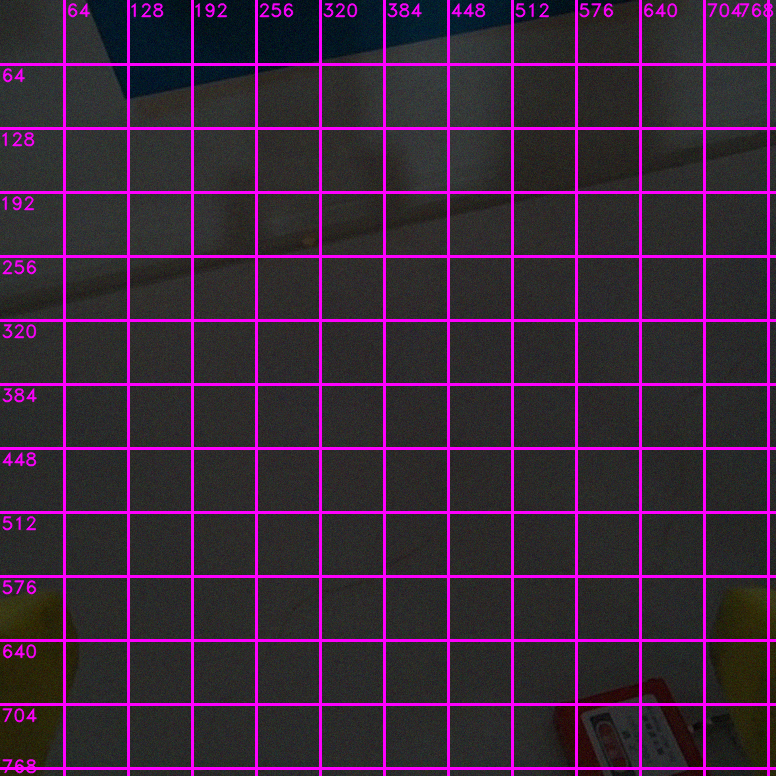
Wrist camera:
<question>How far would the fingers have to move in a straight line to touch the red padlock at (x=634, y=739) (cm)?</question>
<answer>19.7 cm.</answer>
